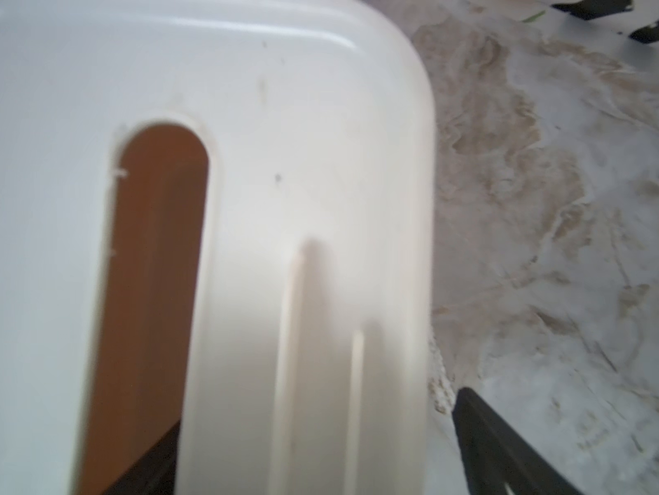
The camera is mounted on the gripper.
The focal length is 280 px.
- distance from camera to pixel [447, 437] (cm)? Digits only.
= 13.9
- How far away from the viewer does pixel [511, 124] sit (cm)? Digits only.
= 15.1
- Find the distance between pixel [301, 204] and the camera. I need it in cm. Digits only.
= 6.6
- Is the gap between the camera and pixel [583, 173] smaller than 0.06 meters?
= no
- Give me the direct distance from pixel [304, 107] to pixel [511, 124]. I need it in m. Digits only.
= 0.139
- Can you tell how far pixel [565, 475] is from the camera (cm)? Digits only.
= 13.6
